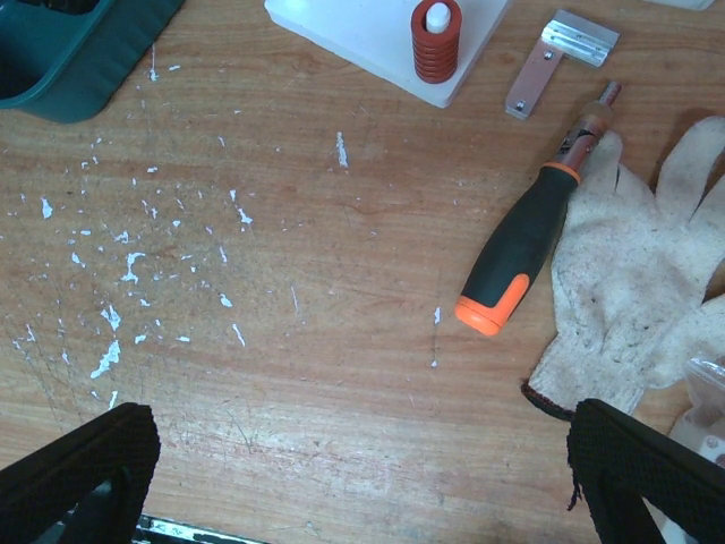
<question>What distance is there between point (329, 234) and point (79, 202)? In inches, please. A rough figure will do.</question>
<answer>Approximately 8 inches.</answer>
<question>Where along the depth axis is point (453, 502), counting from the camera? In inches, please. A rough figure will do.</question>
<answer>Somewhere near 12 inches.</answer>
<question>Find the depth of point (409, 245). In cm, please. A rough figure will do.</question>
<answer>That's 32 centimetres.</answer>
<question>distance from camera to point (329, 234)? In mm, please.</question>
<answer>Somewhere near 327 millimetres.</answer>
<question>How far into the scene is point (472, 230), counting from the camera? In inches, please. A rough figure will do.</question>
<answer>It's 12 inches away.</answer>
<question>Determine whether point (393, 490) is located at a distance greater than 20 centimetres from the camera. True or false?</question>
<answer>true</answer>
